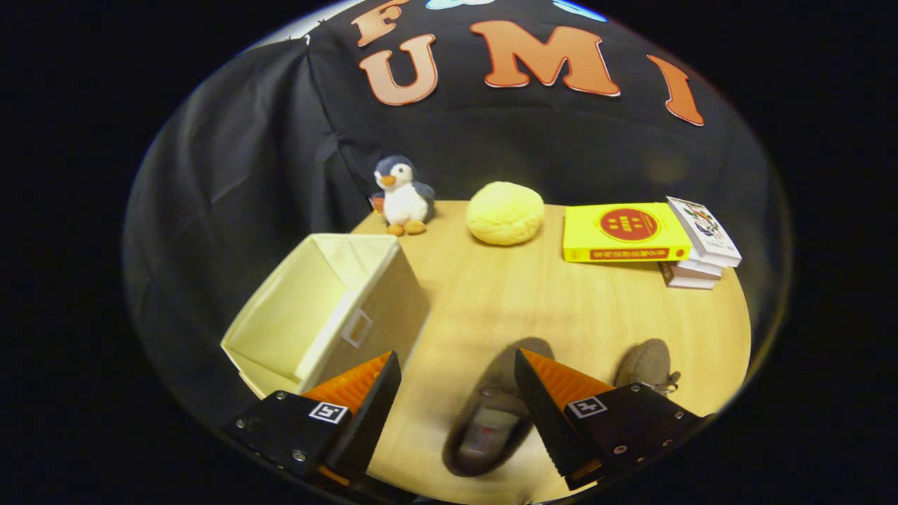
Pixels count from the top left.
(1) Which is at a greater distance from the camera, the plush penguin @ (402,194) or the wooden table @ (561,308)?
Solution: That's the plush penguin.
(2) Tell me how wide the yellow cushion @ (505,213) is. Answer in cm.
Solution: Around 15.9cm across.
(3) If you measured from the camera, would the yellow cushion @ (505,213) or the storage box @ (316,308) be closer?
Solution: the storage box
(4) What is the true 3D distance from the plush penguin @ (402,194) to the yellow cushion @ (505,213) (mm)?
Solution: Around 257mm, point to point.
